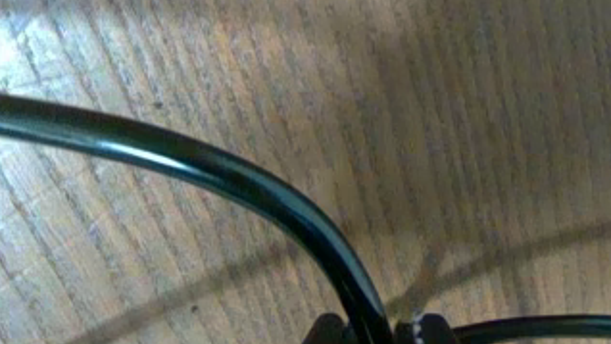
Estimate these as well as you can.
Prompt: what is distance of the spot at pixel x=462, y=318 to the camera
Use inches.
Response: 5.5 inches

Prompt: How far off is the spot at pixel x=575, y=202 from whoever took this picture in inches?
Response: 5.2 inches

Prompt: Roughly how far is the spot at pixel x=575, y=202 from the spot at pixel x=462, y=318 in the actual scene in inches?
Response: 1.4 inches

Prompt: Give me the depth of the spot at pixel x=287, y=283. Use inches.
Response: 5.1 inches

